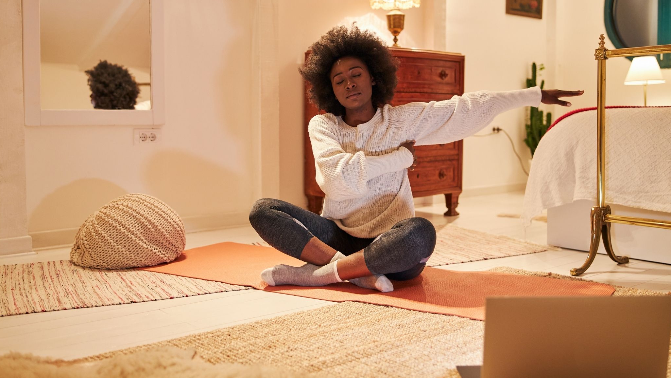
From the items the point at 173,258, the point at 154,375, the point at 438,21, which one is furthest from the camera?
the point at 438,21

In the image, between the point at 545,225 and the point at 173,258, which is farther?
the point at 545,225

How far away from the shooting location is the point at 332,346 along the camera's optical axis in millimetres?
1614

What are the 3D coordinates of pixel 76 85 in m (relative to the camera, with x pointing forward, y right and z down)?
(3.15, -1.35, -0.54)

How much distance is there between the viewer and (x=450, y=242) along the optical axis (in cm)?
320

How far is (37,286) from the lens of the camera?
232cm

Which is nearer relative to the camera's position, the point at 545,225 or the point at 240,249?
the point at 240,249

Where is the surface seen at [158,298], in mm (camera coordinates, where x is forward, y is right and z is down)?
(2169, -633, 391)

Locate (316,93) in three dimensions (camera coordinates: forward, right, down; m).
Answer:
(2.46, -0.08, -0.39)

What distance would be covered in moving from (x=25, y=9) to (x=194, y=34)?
36.2 inches

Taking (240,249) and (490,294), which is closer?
(490,294)

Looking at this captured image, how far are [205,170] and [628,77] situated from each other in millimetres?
3559

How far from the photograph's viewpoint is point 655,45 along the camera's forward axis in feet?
17.6

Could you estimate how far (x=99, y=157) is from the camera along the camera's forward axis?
129 inches

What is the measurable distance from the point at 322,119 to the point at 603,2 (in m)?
4.42

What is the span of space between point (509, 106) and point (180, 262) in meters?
1.58

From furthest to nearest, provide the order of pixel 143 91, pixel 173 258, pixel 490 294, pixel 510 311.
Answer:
pixel 143 91
pixel 173 258
pixel 490 294
pixel 510 311

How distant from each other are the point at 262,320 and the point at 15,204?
1.77 m

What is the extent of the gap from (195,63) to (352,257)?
1969 mm

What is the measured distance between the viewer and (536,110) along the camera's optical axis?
5567 millimetres

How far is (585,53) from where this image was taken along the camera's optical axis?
581cm

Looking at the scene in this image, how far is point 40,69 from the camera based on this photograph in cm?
302

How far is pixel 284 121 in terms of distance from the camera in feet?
13.1
